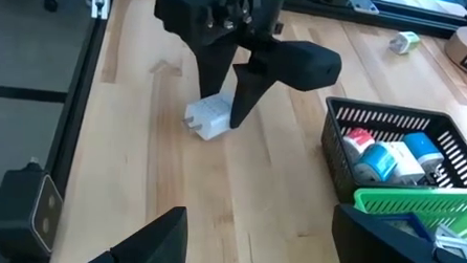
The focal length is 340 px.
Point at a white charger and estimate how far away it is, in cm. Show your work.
Location: (209, 111)
Edges: (186, 126), (230, 109)
Apparent size = √((230 - 186)² + (126 - 109)²) = 47 px
Real size ≈ 4.9 cm
Depth = focal length × real size / apparent size = 340 × 4.9 / 47 = 35.4 cm
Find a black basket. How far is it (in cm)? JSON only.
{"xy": [388, 122], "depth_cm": 37.9}
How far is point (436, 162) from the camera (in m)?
0.365
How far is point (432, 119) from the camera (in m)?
0.385
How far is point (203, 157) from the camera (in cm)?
33.7
